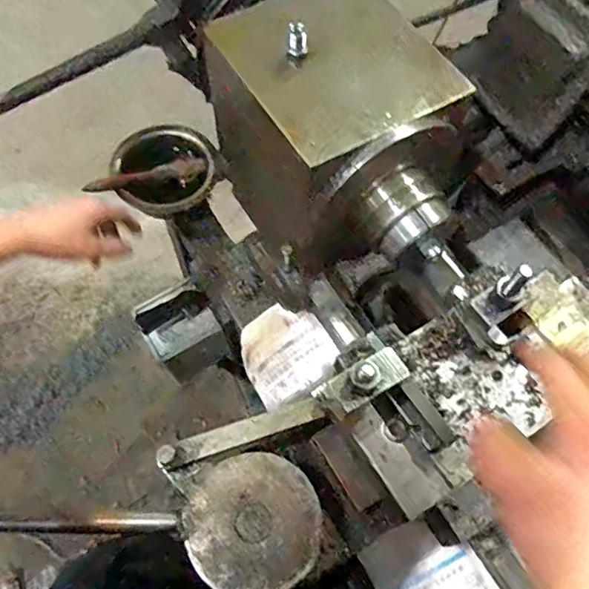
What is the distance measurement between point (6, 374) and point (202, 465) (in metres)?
1.11

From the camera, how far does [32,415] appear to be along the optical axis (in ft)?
4.37

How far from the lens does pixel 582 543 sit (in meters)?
0.24

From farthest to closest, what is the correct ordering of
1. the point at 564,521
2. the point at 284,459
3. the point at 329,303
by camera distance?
the point at 329,303, the point at 284,459, the point at 564,521

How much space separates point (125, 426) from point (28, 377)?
0.27 metres

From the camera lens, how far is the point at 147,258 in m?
1.48

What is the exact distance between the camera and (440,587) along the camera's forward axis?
51.5 cm

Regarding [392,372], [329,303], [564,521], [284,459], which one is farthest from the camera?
[329,303]

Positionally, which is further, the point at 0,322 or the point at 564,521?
the point at 0,322

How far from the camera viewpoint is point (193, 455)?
16.68 inches

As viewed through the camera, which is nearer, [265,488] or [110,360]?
[265,488]

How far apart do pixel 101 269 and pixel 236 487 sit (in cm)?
120.7

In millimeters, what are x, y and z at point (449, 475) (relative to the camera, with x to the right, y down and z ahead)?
(110, 128, 392)

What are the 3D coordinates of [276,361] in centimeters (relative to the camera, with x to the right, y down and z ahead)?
(-2.1, 7.7, 63.5)

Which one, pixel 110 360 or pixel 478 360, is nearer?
pixel 478 360

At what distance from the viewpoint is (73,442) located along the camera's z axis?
1.33 m

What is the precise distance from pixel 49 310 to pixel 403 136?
48.39 inches

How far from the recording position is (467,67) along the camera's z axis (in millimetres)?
634

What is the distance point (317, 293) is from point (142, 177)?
0.30 meters

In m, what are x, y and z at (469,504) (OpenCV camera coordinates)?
(0.140, 0.167, 0.438)

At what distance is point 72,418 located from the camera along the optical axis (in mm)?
1347

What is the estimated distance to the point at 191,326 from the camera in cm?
72.0

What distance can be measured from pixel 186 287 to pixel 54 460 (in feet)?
2.74
